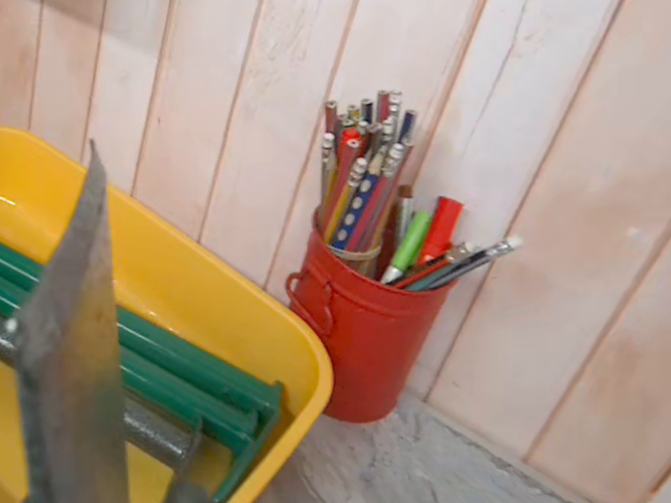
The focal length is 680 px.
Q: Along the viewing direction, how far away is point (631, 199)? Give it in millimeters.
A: 477 millimeters
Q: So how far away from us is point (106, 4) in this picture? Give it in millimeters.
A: 562 millimeters
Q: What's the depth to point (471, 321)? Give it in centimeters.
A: 54.3 centimeters
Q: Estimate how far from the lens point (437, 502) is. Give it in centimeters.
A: 50.1 centimeters
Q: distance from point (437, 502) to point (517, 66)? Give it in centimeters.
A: 26.4 centimeters
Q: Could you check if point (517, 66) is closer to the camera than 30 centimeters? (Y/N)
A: N
